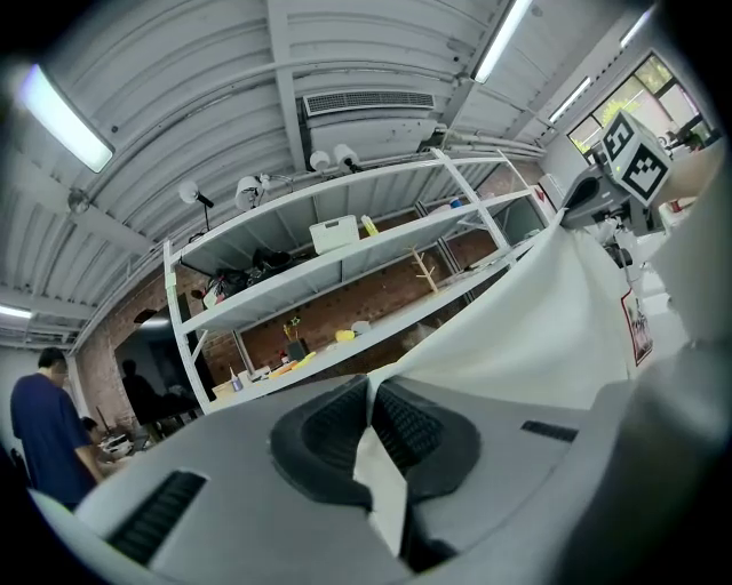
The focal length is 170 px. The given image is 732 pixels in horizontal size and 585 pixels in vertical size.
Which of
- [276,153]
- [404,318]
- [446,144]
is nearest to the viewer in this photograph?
[404,318]

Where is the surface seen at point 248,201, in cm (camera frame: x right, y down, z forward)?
(-73.2, -56.2, 88.0)

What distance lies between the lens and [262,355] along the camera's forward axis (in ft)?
3.91

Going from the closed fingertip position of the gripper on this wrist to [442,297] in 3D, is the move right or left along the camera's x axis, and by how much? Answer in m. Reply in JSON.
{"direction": "right", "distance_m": 0.361}

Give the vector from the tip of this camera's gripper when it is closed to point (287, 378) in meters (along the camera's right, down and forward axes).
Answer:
(-0.335, 0.310, 0.526)

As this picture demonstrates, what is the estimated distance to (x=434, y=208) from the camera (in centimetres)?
164.2

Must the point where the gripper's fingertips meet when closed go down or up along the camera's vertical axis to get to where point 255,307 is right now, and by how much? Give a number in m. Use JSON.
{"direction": "down", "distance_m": 0.042}

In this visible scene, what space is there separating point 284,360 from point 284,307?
471 millimetres

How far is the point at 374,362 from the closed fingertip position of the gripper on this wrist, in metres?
1.31

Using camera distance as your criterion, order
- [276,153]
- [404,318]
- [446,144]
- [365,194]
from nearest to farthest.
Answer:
1. [404,318]
2. [365,194]
3. [276,153]
4. [446,144]

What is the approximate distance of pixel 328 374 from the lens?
1.25 metres

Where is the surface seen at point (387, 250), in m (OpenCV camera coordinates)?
(0.134, -0.264, 1.085)

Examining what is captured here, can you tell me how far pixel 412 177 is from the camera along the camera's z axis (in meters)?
1.10

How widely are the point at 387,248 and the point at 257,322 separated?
3.620 ft

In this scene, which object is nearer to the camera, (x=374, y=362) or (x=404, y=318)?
(x=404, y=318)

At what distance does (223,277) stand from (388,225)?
1.36 meters

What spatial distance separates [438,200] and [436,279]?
892mm

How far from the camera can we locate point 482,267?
0.89 meters

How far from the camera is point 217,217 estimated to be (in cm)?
127.4

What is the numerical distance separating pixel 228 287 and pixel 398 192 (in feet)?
4.33

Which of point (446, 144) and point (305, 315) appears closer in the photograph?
point (305, 315)

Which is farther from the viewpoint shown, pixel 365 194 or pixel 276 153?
pixel 276 153

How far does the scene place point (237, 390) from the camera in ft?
2.08

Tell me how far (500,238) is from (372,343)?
3.450 feet

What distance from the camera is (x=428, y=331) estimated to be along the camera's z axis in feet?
3.11

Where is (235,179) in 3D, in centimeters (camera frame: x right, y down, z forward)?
(-130.8, -111.8, 129.1)

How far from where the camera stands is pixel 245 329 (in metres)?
1.18
